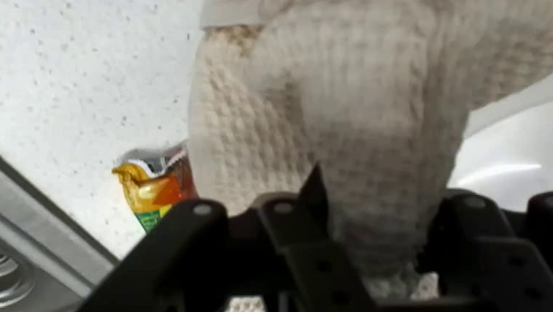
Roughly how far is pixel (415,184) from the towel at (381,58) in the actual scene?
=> Approx. 1.2 inches.
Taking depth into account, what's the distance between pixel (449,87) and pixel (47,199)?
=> Approx. 10.7 inches.
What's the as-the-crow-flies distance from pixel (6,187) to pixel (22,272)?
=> Approx. 3.3 inches.
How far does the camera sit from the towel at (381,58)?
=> Approx. 4.6 inches.
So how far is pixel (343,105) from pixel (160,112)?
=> Approx. 7.2 inches.
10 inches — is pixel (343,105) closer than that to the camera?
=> Yes.
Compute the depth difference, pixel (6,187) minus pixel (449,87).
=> Approx. 7.3 inches.
